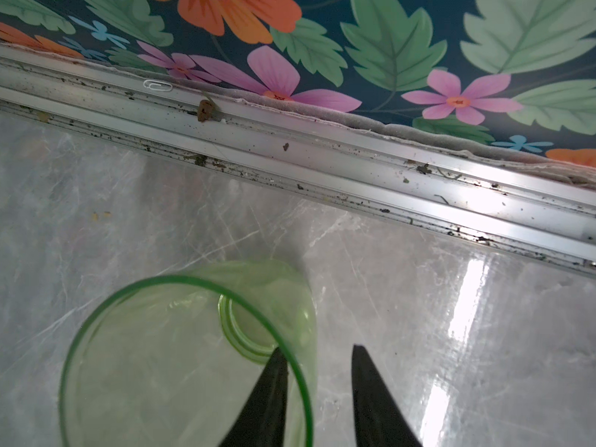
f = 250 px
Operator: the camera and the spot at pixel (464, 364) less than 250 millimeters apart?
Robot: Yes.
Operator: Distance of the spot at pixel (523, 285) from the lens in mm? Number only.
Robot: 140
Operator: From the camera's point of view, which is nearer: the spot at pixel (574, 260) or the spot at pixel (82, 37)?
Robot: spot at pixel (574, 260)
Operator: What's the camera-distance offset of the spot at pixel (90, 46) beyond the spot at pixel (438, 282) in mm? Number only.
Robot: 73
